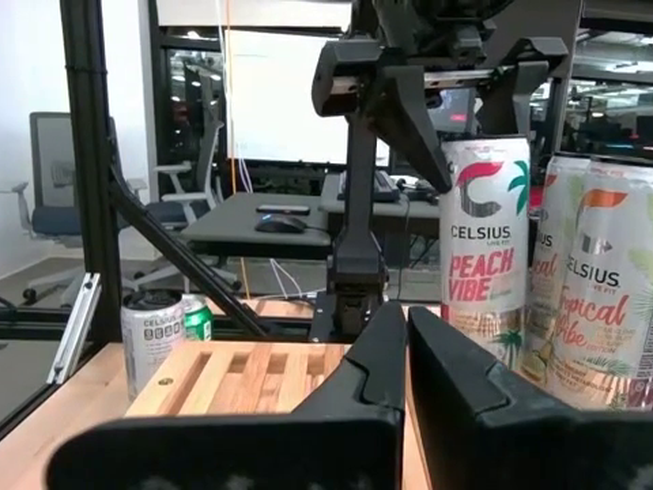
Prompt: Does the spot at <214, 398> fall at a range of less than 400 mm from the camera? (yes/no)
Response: Yes.

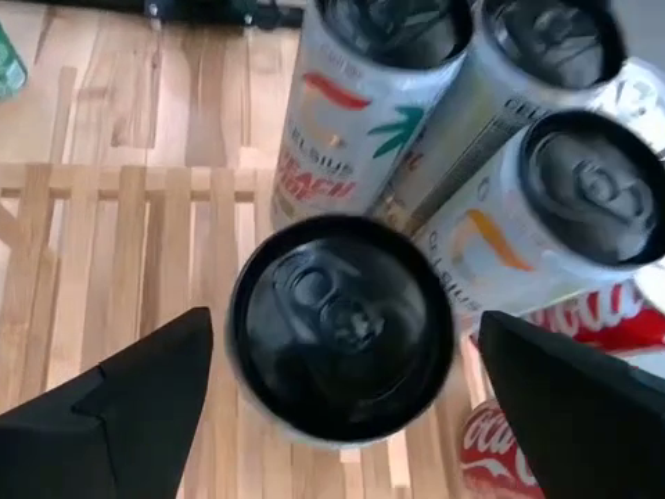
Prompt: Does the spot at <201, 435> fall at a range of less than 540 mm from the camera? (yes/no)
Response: Yes.

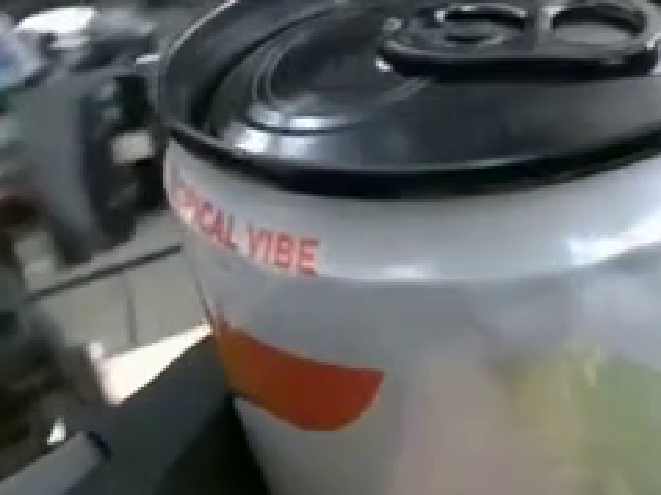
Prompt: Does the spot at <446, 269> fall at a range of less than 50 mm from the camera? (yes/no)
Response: No.

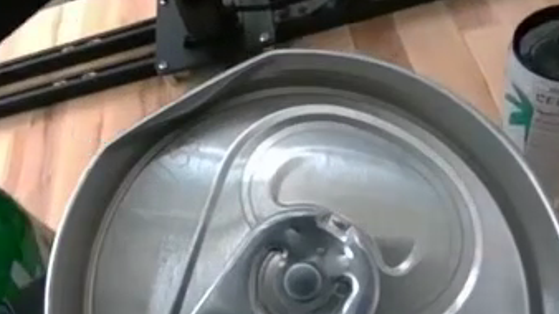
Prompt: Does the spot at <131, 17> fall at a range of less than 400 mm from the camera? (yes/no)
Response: No.

